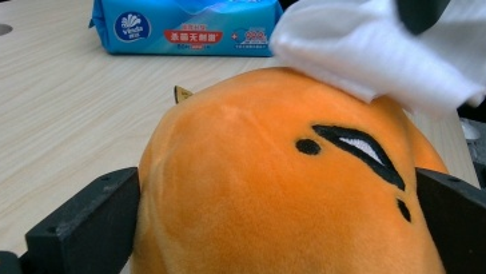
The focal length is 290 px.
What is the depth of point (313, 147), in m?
0.079
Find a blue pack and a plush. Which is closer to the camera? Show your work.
Blue pack: pixel (160, 27), depth ≈ 29.2 cm
Plush: pixel (283, 235), depth ≈ 6.5 cm
Depths: 6.5 < 29.2
Closer: plush
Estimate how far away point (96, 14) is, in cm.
28.2
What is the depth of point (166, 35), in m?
0.298
